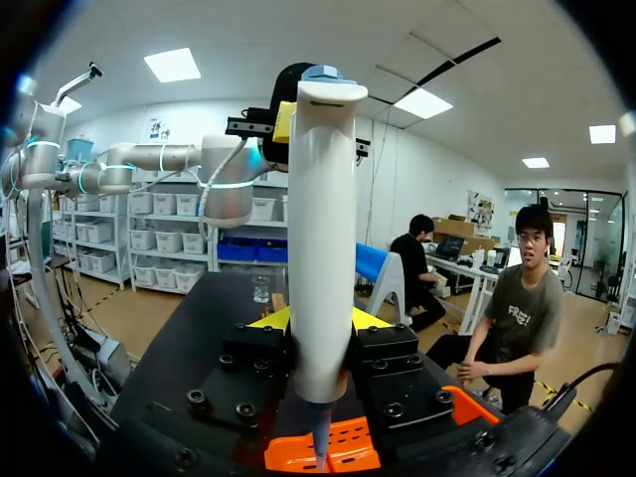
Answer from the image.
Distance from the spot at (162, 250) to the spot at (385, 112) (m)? 3.43
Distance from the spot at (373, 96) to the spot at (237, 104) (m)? 1.83
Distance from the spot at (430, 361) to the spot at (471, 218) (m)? 4.47
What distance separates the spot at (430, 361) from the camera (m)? 0.40
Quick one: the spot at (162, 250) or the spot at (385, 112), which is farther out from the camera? spot at (385, 112)
